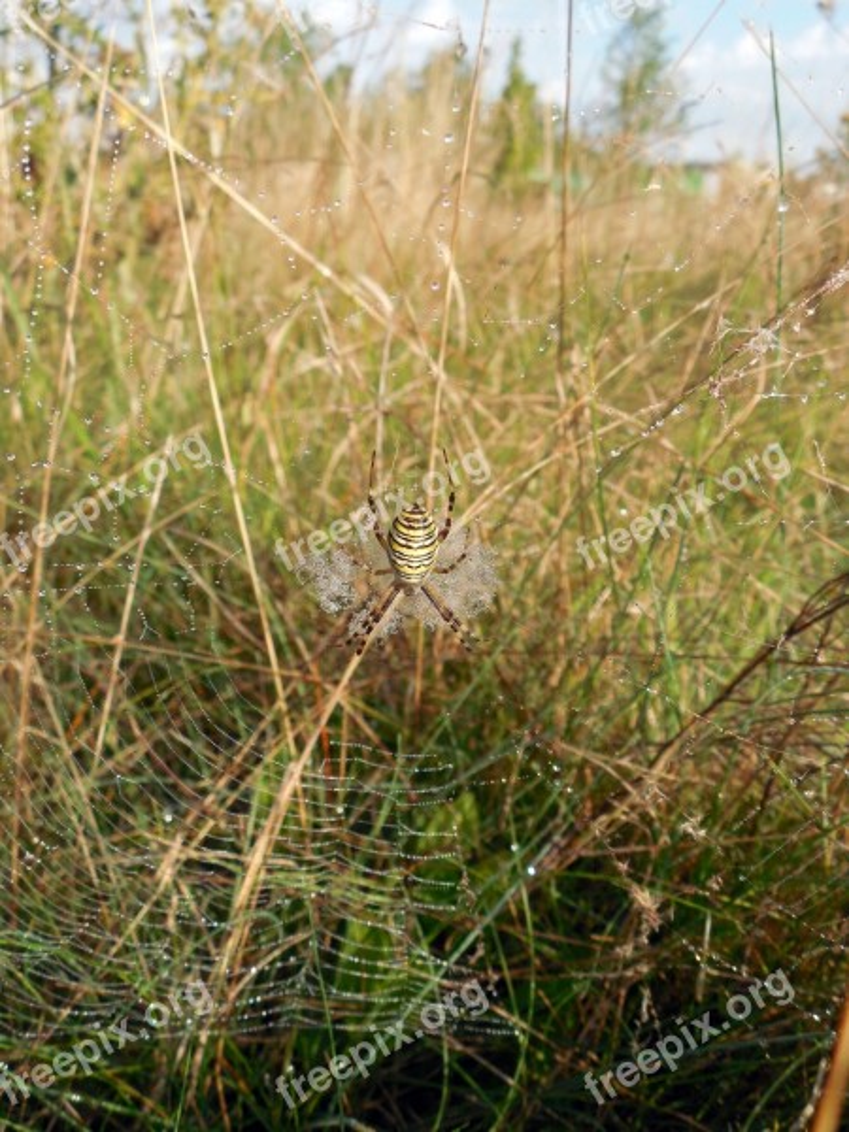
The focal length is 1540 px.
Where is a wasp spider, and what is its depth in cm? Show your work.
Pixel: (410, 566)
Edge pixels: (361, 653), (444, 449)
Span in pixels = sqrt((444 - 361)^2 + (653 - 449)^2) = 220 px
Physical span ≈ 3.9 cm
Distance from the camera = focal length * physical span / span in pixels = 1540 * 3.9 / 220 = 27.3 cm
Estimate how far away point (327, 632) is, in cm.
31.3
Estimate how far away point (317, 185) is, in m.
0.39
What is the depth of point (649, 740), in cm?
30.3
